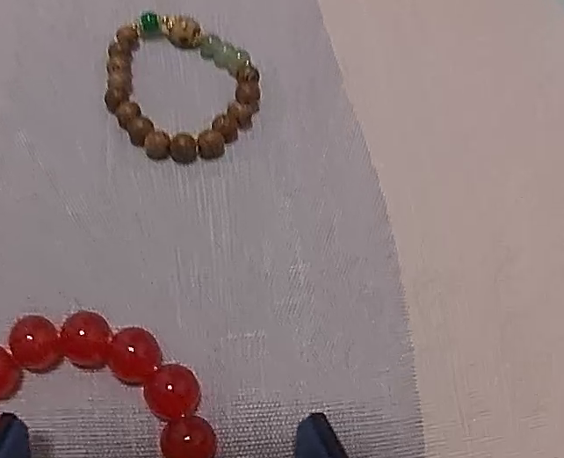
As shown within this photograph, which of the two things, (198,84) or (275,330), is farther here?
(198,84)

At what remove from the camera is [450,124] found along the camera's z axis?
0.616ft

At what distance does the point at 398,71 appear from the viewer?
19.7 centimetres

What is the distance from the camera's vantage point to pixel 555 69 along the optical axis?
0.720 feet

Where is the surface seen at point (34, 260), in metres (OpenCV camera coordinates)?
(-0.068, 0.008, 0.137)

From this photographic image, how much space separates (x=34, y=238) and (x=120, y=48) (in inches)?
3.01

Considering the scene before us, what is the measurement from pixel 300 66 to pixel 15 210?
0.110m

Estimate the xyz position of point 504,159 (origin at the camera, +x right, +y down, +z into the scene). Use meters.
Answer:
(0.081, -0.026, 0.184)

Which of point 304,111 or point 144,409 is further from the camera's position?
point 304,111

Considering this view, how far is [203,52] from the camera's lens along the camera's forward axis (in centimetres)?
18.4

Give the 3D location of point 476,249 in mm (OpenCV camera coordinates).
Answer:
(62, 5, 163)

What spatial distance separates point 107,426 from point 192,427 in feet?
0.069

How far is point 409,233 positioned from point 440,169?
0.030 metres

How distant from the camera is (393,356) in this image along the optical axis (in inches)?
5.59

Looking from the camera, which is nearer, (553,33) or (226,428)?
(226,428)

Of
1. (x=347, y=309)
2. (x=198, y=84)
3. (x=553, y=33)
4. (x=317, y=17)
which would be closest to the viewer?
(x=347, y=309)

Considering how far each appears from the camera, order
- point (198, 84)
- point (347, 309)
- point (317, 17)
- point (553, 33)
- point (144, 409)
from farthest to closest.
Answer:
point (553, 33)
point (317, 17)
point (198, 84)
point (347, 309)
point (144, 409)

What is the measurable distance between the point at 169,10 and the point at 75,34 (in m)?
0.038

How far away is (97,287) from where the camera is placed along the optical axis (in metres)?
0.137

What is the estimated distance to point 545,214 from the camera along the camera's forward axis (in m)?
0.175

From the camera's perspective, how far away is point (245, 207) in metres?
0.157

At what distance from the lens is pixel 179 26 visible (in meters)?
0.185

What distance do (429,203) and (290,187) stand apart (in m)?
0.045
